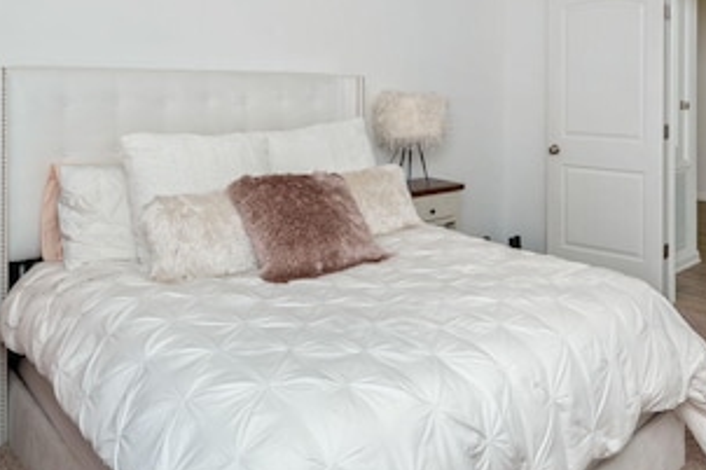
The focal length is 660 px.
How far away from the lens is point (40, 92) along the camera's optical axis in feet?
9.20

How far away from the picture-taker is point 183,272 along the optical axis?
2.40m

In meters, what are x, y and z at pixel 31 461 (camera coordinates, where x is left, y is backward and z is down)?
(1.03, -2.57, 0.73)

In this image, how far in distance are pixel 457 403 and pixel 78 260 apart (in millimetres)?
1648

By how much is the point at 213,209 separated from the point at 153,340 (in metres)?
0.76

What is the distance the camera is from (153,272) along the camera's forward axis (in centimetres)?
242

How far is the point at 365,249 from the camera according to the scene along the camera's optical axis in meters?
2.56

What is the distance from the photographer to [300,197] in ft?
8.43

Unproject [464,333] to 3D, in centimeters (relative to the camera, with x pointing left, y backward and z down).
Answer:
(-30, -177, 25)

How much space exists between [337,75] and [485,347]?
239 centimetres

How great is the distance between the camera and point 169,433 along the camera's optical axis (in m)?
1.50

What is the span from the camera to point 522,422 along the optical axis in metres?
1.60

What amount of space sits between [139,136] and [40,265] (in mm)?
585

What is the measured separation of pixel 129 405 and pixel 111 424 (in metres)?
0.08

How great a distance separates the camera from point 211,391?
1.53 meters

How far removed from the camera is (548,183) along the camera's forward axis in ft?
14.7

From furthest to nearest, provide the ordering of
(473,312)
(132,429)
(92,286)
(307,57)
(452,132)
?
(452,132) → (307,57) → (92,286) → (473,312) → (132,429)

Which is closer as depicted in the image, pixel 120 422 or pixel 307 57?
pixel 120 422

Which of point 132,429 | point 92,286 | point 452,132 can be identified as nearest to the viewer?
point 132,429

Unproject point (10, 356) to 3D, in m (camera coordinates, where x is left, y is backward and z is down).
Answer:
(1.23, -2.81, 0.42)

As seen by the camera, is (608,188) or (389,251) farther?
(608,188)

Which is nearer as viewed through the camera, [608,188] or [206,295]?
[206,295]

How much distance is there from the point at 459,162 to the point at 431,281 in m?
2.37
